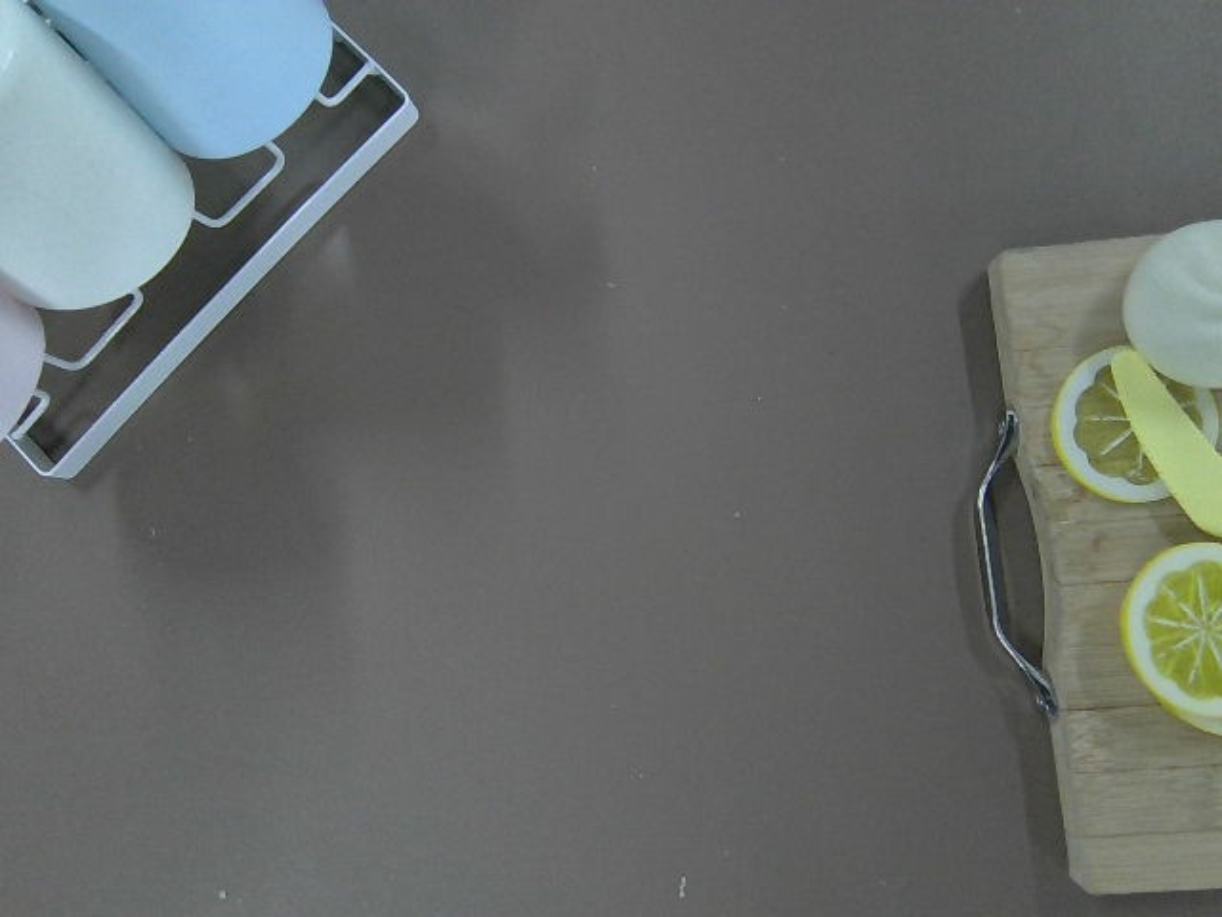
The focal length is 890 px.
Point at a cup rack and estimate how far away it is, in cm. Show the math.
Pixel: (270, 191)
Opposite edges: (12, 443), (377, 63)
Size in the image = √((377 - 12)² + (443 - 63)²) = 527 px
Physical size ≈ 23.2 cm
Depth = focal length · physical size / size in the image = 890 · 23.2 / 527 = 39.2 cm
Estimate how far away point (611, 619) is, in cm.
35.9
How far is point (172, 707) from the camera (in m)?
0.374
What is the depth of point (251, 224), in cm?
39.5
